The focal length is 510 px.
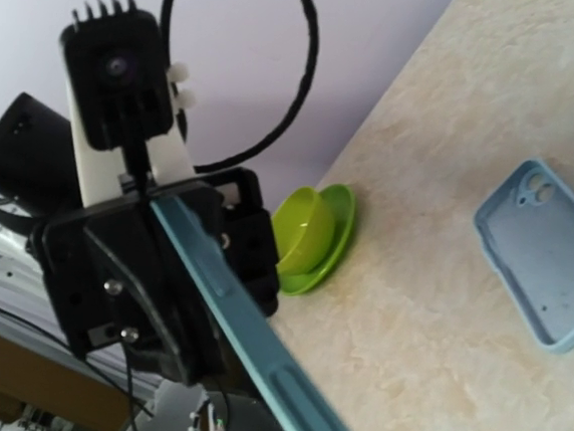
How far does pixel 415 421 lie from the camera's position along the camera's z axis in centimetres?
35.4

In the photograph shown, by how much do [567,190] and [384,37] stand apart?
17.58 inches

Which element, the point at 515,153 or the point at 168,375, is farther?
the point at 515,153

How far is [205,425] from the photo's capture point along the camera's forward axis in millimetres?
635

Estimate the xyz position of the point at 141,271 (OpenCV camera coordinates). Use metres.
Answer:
(-0.047, 0.018, 0.163)

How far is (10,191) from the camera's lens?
9.73 inches

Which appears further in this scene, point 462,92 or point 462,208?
point 462,92

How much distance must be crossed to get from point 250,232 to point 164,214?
0.101 meters

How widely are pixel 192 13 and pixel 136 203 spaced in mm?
527

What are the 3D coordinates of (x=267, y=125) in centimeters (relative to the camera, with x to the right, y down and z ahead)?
(-2.8, -13.1, 73.6)

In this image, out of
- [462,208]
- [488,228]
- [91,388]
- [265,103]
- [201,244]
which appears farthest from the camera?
[91,388]

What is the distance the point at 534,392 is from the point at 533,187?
0.524 feet

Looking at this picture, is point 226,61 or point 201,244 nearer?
point 201,244

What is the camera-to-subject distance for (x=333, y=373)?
1.547ft

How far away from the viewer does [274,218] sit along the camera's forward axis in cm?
64.6

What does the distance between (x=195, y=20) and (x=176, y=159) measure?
50.0cm

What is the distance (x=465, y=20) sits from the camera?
0.596 metres

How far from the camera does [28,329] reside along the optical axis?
776 mm

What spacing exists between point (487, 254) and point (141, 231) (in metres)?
0.281

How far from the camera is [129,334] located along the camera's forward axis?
0.633ft

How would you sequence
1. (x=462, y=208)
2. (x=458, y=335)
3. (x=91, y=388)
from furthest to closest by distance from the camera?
(x=91, y=388)
(x=462, y=208)
(x=458, y=335)

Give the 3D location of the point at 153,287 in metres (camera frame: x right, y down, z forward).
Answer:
(-0.042, 0.023, 0.157)

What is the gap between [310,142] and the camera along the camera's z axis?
2.492 feet
